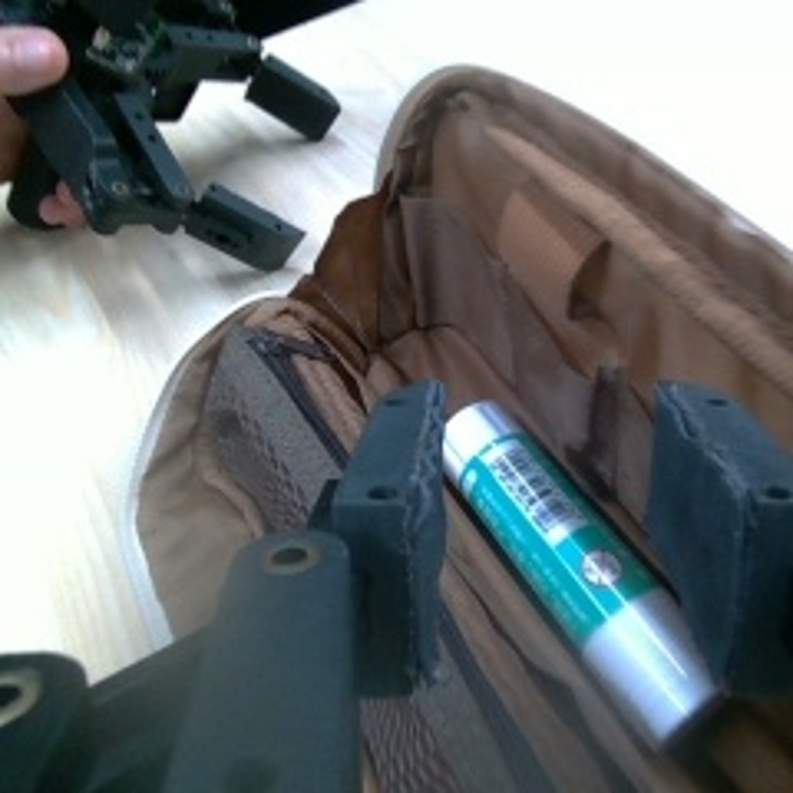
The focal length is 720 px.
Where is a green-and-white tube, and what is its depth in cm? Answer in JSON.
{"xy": [603, 596], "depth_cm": 15.9}
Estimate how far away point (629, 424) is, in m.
0.158
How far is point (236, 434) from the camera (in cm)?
18.6
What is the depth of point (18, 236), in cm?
33.3
